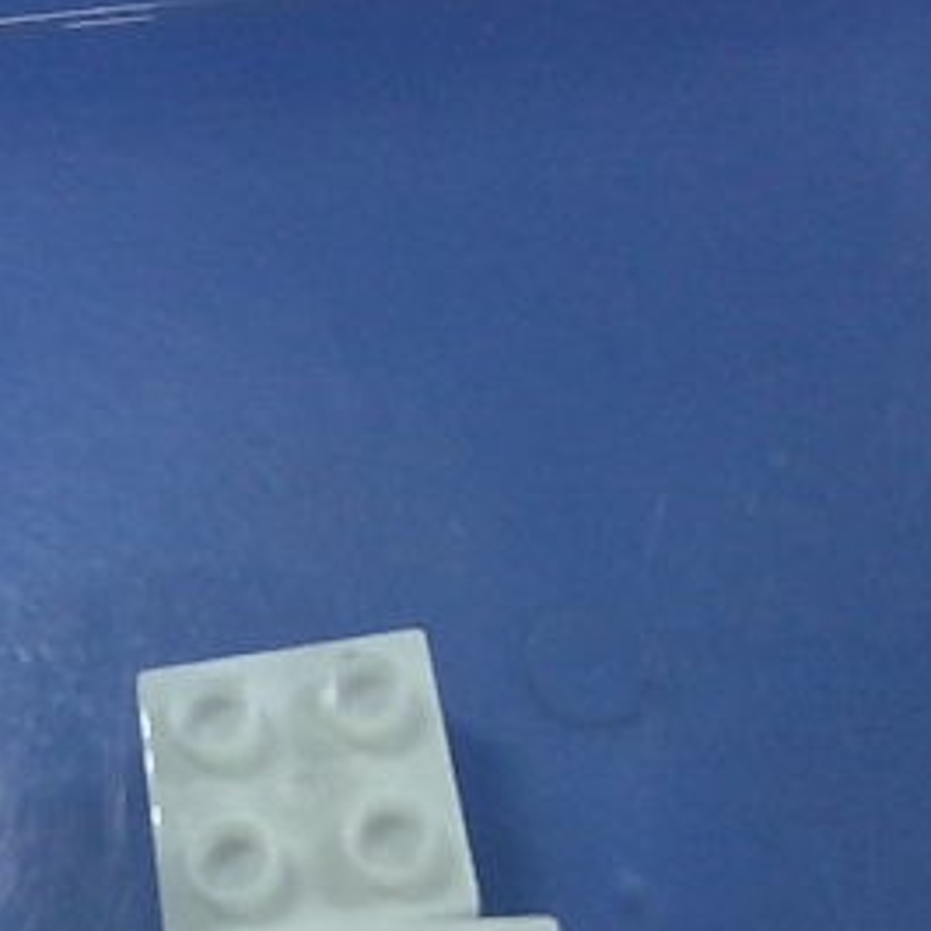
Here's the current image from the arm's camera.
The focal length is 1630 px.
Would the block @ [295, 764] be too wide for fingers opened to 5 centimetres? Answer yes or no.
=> no
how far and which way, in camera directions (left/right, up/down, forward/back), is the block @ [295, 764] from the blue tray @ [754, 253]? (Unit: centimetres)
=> 6.2 centimetres to the left / 6.4 centimetres down / 5.0 centimetres back
